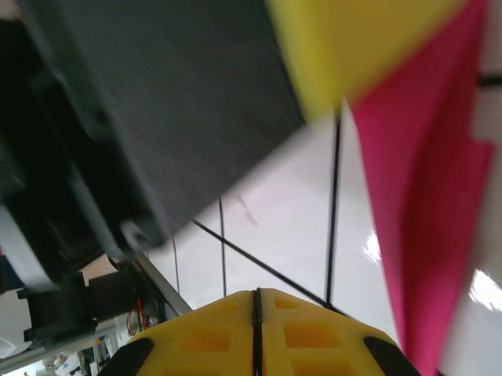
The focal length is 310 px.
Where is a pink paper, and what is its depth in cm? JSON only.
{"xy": [426, 168], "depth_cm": 10.2}
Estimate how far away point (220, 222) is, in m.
0.229
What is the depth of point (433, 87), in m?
0.096
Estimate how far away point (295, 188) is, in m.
0.156
